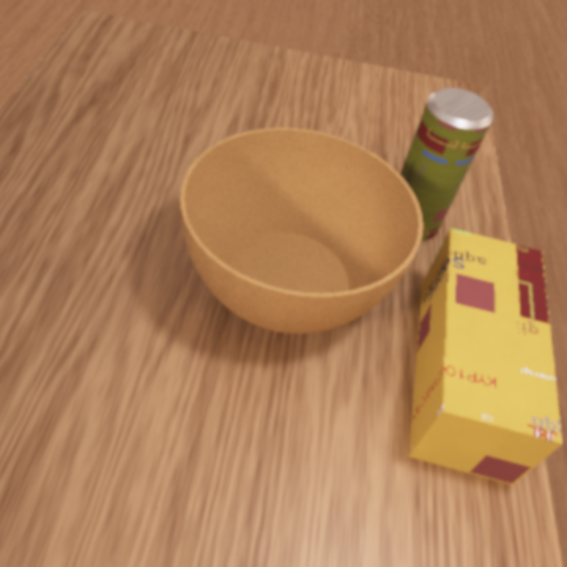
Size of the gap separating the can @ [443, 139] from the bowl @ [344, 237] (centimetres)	3
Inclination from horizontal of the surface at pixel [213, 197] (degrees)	71
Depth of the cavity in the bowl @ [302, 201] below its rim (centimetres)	9
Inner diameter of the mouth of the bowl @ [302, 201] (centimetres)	17
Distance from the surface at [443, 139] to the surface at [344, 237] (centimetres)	11
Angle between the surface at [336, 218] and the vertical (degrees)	31
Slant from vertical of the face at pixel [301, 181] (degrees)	21
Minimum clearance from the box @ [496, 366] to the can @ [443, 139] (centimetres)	5
